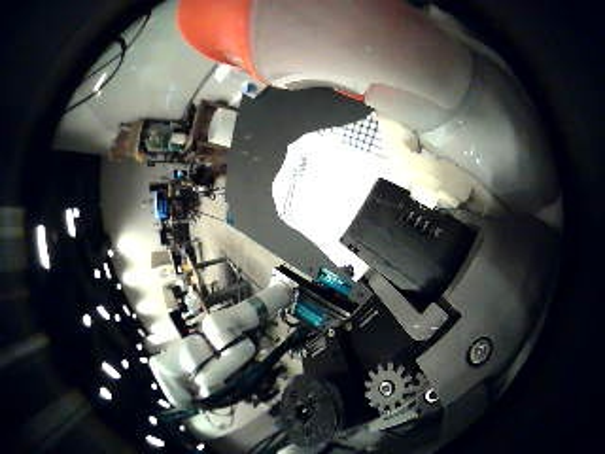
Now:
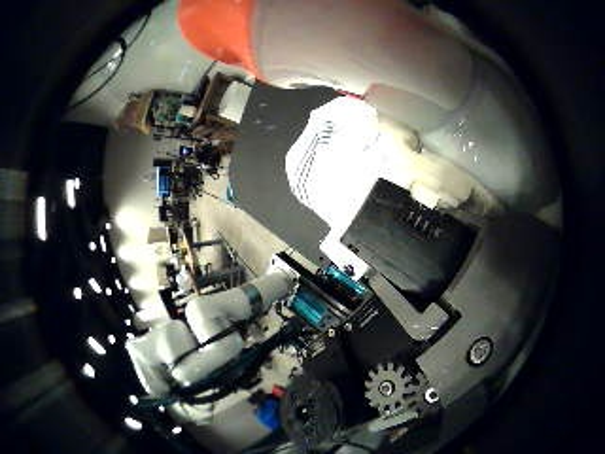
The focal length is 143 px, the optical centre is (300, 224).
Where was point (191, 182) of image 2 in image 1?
[189, 204]
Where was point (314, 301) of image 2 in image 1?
[315, 307]
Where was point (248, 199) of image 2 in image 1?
[245, 218]
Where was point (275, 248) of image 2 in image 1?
[274, 263]
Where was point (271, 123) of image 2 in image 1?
[256, 155]
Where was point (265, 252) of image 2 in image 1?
[266, 266]
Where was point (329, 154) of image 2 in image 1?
[307, 182]
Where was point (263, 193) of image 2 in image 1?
[258, 217]
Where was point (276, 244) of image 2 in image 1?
[275, 260]
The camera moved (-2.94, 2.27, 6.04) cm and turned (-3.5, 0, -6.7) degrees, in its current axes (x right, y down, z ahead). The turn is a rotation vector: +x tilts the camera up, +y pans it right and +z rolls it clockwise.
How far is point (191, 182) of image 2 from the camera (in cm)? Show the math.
In image 1: (189, 204)
Lens distortion: too large to triangulate
Depth by eye ≈ 328.2 cm
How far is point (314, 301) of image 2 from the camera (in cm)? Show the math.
In image 1: (315, 307)
Lens distortion: too large to triangulate
Depth by eye ≈ 43.2 cm
